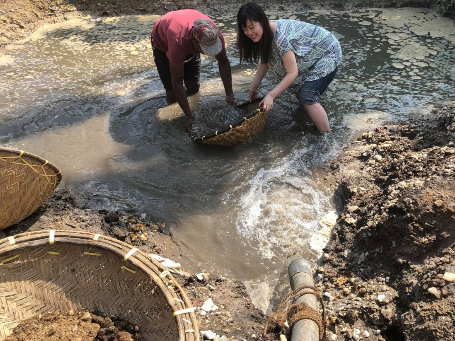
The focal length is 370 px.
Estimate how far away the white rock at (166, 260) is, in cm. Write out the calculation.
Edge pixels: (148, 254), (181, 269)
Physical size ~ 24.4 cm
Apparent size = sqrt((181 - 148)**2 + (269 - 254)**2) = 36 px
Distance from the camera = focal length * physical size / apparent size = 370 * 24.4 / 36 = 250.8 cm
